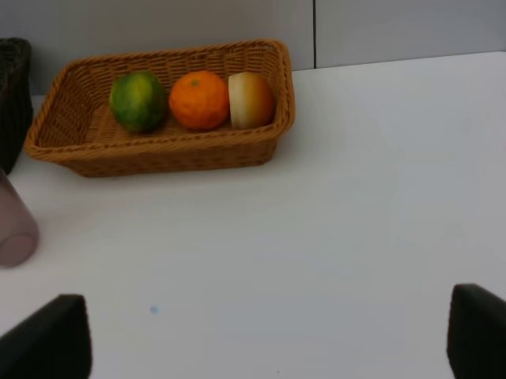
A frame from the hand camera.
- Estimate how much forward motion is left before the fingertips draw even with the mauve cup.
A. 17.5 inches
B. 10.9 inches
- B. 10.9 inches
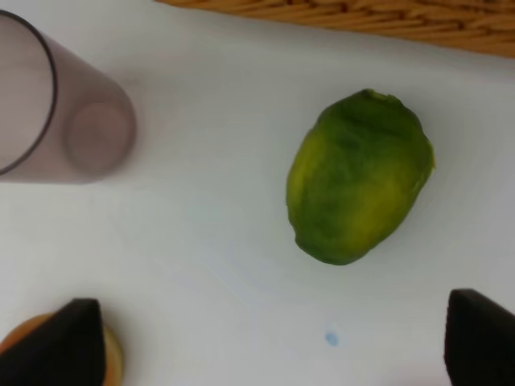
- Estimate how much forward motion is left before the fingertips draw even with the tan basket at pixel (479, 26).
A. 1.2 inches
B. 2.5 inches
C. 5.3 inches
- C. 5.3 inches
